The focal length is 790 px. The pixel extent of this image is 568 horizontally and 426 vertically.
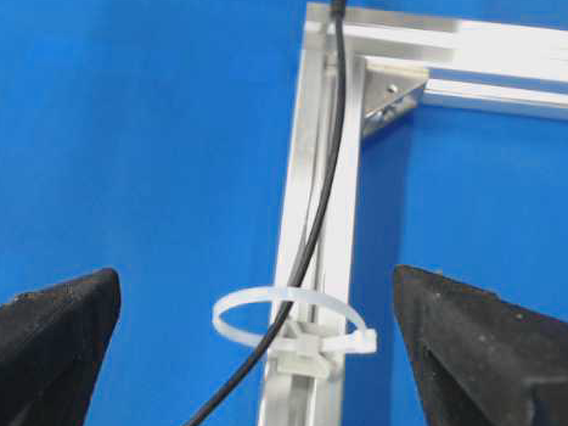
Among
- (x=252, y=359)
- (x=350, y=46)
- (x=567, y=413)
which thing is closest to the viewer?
(x=567, y=413)

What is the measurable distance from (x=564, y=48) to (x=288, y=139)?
0.418 feet

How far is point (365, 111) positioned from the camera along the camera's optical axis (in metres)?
0.344

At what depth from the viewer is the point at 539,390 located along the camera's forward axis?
0.090 meters

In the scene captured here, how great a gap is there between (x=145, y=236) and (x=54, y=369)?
21.6 cm

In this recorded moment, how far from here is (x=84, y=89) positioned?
1.212ft

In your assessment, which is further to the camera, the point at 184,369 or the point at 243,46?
the point at 243,46

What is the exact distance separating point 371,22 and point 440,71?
0.038 m

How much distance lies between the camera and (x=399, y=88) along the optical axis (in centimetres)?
35.0

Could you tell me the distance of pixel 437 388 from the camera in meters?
0.130

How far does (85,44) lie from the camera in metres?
0.383

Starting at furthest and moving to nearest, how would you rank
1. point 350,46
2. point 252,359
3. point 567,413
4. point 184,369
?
point 350,46 > point 184,369 > point 252,359 > point 567,413

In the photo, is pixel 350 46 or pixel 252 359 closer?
pixel 252 359

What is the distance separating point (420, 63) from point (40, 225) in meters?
0.179

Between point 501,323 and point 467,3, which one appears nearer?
point 501,323

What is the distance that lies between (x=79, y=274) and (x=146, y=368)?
0.050 m

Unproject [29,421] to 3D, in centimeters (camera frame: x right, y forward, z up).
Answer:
(-4.0, 12.3, -3.3)

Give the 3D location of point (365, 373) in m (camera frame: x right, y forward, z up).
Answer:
(0.032, 0.308, -0.063)

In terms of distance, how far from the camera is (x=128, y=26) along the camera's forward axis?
39.1cm

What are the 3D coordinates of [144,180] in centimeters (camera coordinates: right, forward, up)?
(-6.1, 34.7, 1.4)

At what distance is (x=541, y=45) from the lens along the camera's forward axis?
355mm

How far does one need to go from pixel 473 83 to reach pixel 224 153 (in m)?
0.117

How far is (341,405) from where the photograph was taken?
271 mm
